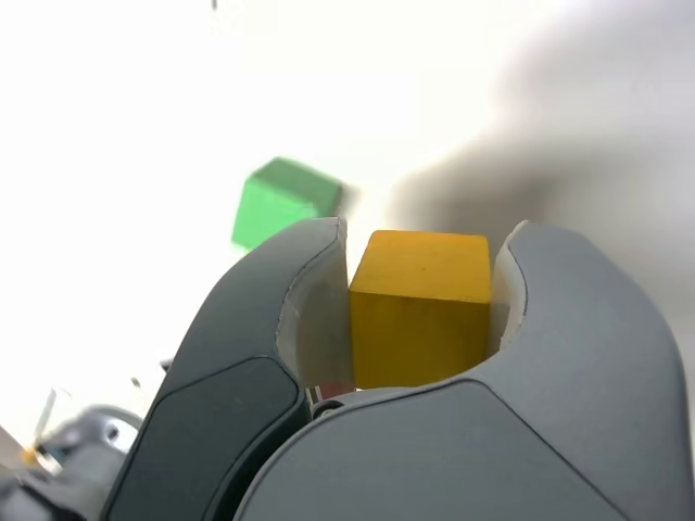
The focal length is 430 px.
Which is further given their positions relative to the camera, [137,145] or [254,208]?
[137,145]

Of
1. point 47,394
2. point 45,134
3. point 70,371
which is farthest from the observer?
point 47,394

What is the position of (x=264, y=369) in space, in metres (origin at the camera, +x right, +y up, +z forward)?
(-0.014, -0.019, 0.073)

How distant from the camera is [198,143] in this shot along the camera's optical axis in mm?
242

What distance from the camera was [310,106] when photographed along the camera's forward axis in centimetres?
21.7

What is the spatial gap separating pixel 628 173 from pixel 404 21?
0.410 ft

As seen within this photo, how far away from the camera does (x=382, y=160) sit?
8.72 inches

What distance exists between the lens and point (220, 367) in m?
0.074

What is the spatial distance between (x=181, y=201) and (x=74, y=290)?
0.141 metres

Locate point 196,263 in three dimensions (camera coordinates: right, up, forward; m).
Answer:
(-0.100, -0.001, 0.286)

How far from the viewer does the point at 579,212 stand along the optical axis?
0.210m

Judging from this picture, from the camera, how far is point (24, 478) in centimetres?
33.2

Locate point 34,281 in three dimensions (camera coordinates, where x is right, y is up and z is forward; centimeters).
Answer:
(-24.8, -1.6, 33.6)

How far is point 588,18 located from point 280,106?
0.469ft

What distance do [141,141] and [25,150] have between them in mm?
92

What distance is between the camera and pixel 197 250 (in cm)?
28.0

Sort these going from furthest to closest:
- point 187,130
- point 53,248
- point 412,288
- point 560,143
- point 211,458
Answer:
point 53,248 > point 187,130 > point 560,143 > point 412,288 > point 211,458

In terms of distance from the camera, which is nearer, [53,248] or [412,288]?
[412,288]

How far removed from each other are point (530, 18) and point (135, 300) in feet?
1.000

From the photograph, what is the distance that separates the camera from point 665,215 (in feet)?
0.659

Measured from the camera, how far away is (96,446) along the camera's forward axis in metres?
0.383

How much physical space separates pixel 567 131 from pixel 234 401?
7.58 inches

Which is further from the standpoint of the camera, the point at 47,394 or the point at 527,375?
the point at 47,394
